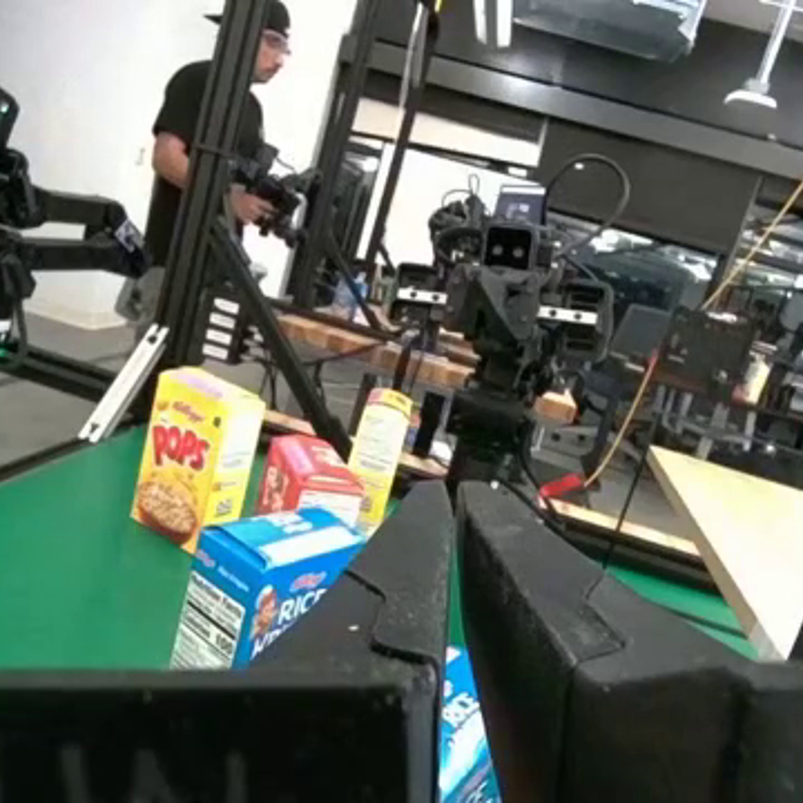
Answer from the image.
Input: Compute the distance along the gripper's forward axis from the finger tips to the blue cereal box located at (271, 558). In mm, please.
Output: approx. 165 millimetres
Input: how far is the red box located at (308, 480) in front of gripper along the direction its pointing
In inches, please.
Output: approx. 10.6 inches
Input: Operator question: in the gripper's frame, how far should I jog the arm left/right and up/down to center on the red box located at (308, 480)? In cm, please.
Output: 5.8 centimetres to the left, 12.8 centimetres down
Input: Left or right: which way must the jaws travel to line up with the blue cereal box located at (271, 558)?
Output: left
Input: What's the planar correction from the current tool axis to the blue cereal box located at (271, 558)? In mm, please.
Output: 62 millimetres to the left, 112 millimetres down
